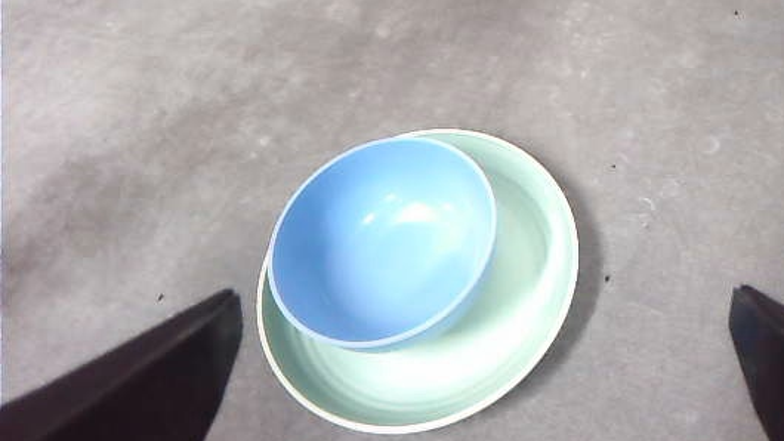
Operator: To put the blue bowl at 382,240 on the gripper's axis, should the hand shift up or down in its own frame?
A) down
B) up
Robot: A
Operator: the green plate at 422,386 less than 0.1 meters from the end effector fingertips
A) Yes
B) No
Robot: B
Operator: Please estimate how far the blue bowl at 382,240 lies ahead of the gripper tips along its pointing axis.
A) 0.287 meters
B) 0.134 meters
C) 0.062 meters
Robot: A
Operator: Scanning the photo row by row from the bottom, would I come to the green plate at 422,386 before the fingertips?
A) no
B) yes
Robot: B
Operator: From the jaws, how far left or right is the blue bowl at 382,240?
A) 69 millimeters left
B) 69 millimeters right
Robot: A
